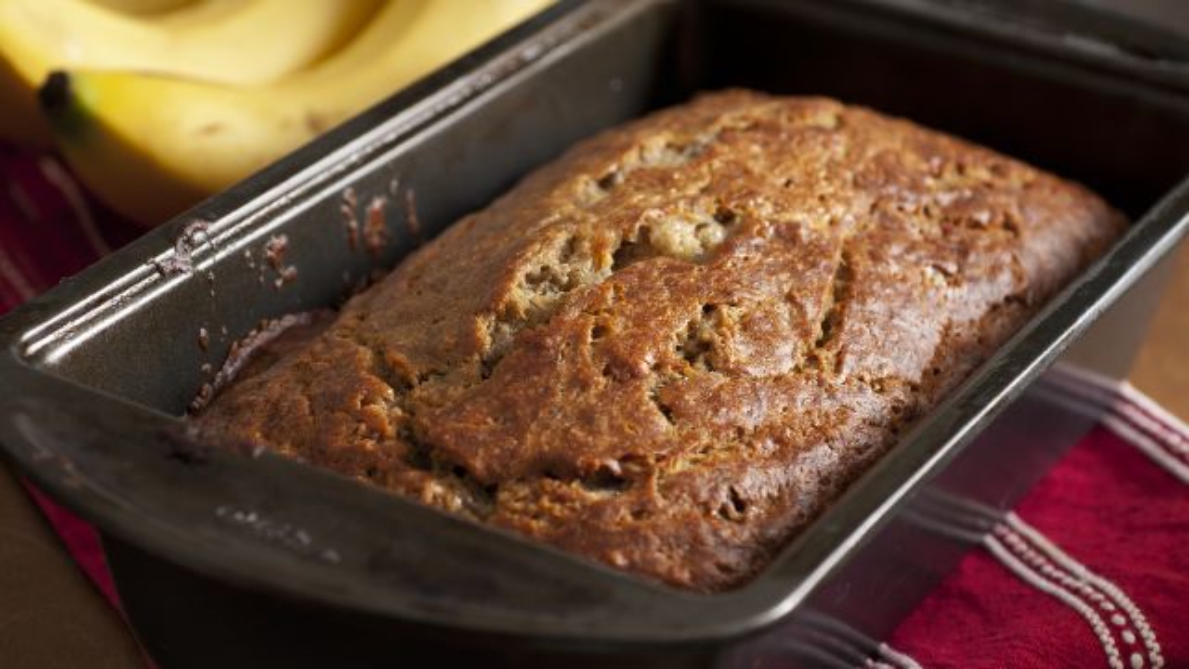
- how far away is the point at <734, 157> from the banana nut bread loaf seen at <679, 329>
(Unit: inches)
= 2.8
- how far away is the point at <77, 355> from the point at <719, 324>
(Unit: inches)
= 4.9
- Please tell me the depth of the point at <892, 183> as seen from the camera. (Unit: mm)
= 520
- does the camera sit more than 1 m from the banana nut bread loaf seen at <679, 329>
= No
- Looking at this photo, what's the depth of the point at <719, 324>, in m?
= 0.465
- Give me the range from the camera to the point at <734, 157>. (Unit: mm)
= 523
